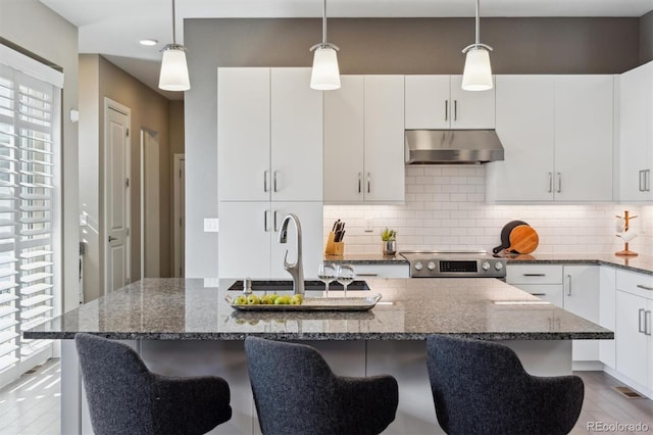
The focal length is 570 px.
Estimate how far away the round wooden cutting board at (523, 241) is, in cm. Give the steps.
Edge pixels: (509, 239), (539, 239)
True size: about 24.9 cm
Size in pixels = 539 - 509 = 30 px
Depth = focal length * true size / size in pixels = 570 * 24.9 / 30 = 473.1 cm
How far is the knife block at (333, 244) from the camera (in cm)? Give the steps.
Edge pixels: (332, 231), (332, 256)
True size: about 20.8 cm
Size in pixels = 256 - 231 = 25 px
Depth = focal length * true size / size in pixels = 570 * 20.8 / 25 = 474.2 cm
